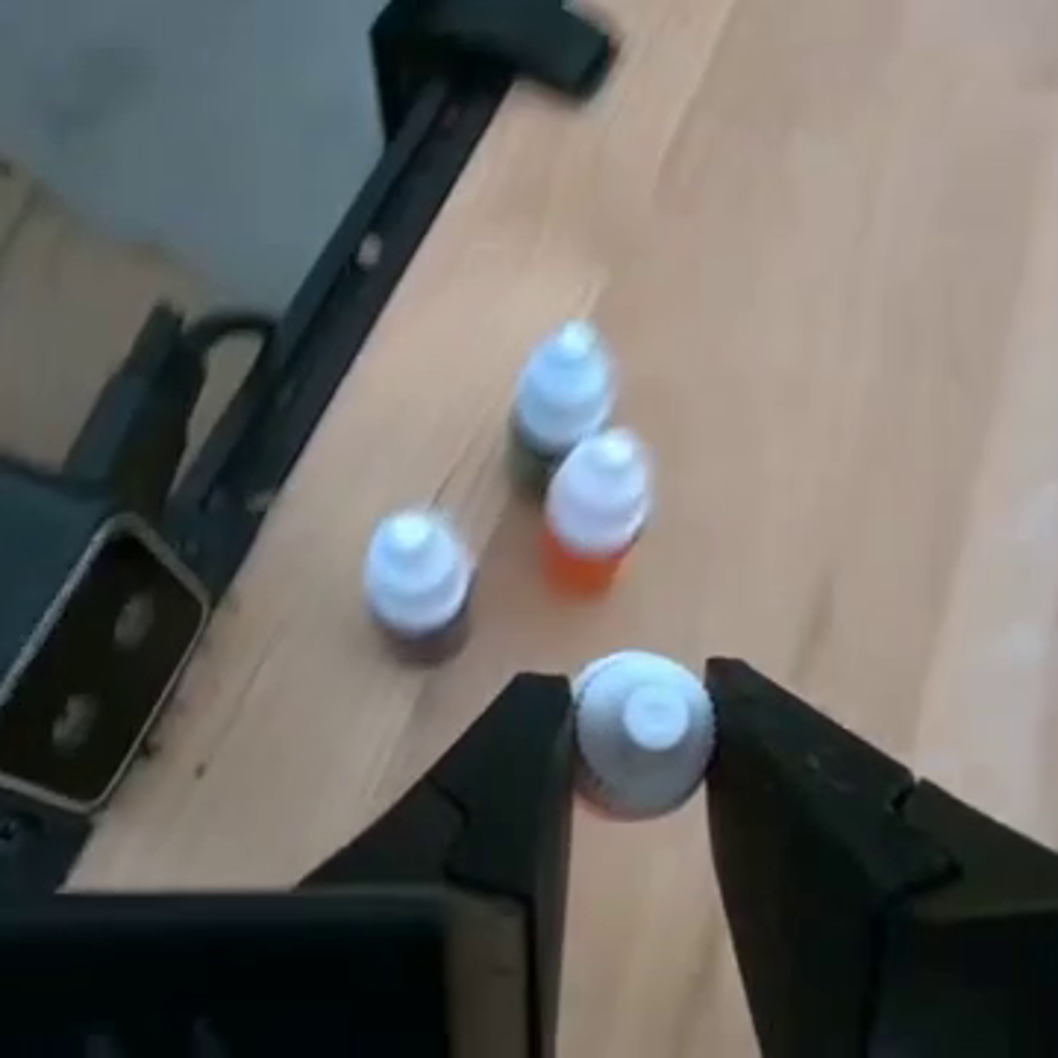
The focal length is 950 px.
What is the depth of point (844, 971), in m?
0.065
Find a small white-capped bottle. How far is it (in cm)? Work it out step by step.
Position in the image: (601, 498)
Edge pixels: (545, 511), (648, 511)
Size in the image = 648 - 545 = 103 px
Actual size ≈ 1.8 cm
Distance from the camera = focal length * actual size / size in the image = 950 * 1.8 / 103 = 16.6 cm
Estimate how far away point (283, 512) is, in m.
0.197
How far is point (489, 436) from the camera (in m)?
0.207
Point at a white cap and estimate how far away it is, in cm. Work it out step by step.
Position in the image: (645, 709)
Edge pixels: (641, 652), (647, 814)
Size in the image = sqrt((647 - 641)^2 + (814 - 652)^2) = 162 px
Actual size ≈ 1.6 cm
Distance from the camera = focal length * actual size / size in the image = 950 * 1.6 / 162 = 9.4 cm
